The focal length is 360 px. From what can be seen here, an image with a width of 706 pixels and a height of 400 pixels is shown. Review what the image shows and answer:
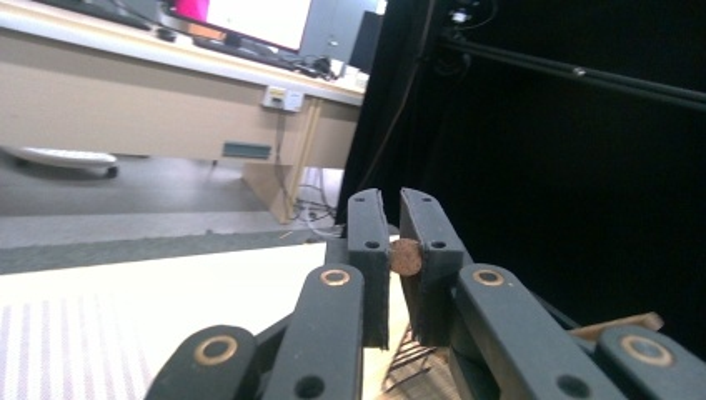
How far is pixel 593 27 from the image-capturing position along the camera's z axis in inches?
43.02

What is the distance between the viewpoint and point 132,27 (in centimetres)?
132.3

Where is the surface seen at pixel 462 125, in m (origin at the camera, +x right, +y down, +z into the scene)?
(0.443, -0.303, 1.475)

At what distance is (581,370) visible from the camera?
1.92 inches

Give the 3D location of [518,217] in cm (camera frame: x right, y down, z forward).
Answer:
(58.6, 6.2, 128.0)

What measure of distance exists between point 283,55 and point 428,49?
0.74 m

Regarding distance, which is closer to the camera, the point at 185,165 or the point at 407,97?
the point at 407,97

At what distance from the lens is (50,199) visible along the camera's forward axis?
146.1 cm

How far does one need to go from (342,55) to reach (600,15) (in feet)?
7.87

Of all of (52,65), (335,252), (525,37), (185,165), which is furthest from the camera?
(185,165)

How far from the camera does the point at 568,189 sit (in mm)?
1150

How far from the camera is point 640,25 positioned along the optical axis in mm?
1004

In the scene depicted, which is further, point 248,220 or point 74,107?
point 248,220

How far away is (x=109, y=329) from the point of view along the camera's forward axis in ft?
1.09

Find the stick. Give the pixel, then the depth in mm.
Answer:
(407, 255), 84 mm

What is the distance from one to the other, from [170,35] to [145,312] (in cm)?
128.3

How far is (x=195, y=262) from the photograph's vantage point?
1.492 ft

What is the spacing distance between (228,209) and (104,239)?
0.59 meters
